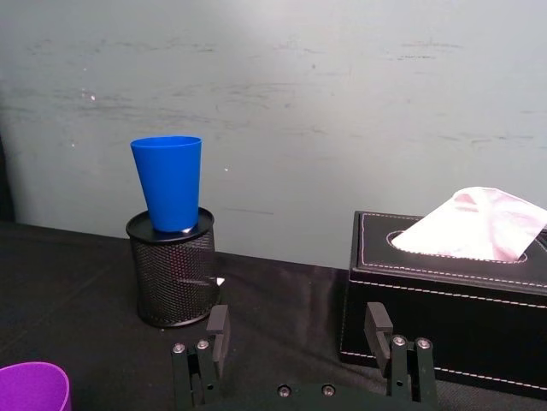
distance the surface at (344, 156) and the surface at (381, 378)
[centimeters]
about 44.2 centimeters
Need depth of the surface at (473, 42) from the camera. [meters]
about 0.527 meters
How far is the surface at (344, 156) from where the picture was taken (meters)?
about 0.646 meters
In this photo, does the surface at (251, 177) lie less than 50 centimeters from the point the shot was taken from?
no
